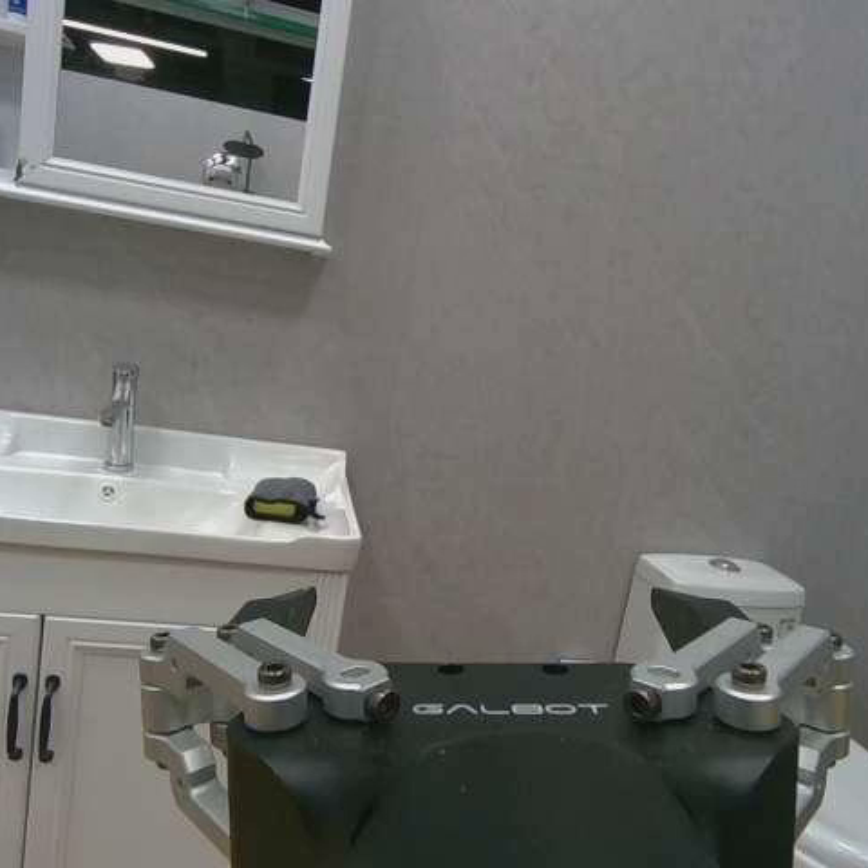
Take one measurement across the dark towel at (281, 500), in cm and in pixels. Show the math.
True size ≈ 11.0 cm
Opposite edges: (246, 500), (317, 500)
Size in pixels = 317 − 246 = 71 px
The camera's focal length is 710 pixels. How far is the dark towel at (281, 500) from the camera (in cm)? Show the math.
Depth = focal length × true size / size in pixels = 710 × 11.0 / 71 = 110.0 cm
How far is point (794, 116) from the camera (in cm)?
145.6
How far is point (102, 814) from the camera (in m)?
0.969
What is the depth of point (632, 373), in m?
1.491
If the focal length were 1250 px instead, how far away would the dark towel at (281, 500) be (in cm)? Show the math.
Depth = focal length × true size / size in pixels = 1250 × 11.0 / 71 = 193.7 cm
